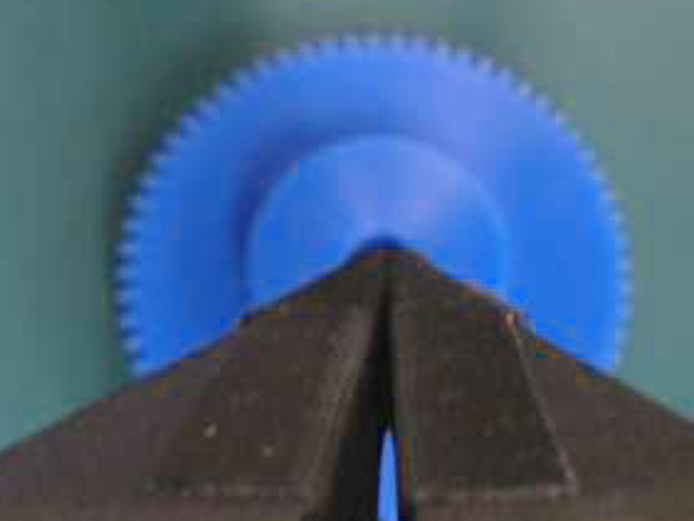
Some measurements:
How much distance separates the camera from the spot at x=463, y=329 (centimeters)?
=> roughly 13.3 cm
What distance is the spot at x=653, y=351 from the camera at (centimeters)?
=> roughly 31.2 cm
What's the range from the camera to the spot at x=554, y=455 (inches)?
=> roughly 4.1 in
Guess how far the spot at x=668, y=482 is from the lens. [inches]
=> roughly 3.8 in
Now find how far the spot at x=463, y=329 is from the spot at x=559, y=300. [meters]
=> roughly 0.169 m
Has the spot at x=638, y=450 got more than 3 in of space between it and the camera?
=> yep
